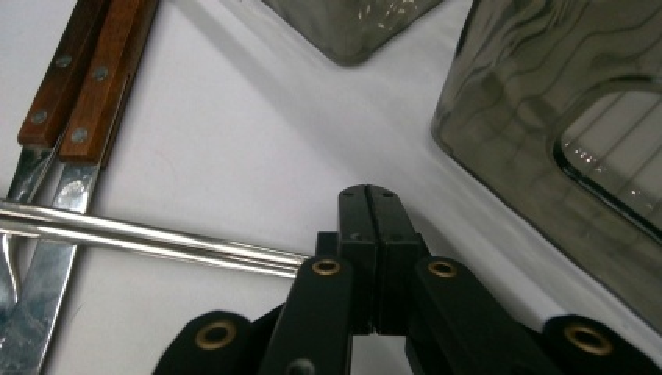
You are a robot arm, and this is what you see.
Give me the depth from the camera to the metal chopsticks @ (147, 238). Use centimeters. The metal chopsticks @ (147, 238) has a depth from the camera of 11.5 cm.
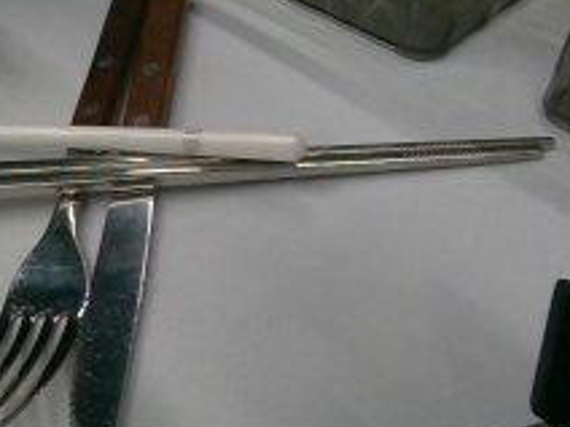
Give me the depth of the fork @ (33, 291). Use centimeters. The fork @ (33, 291) has a depth from the camera of 15.2 cm.
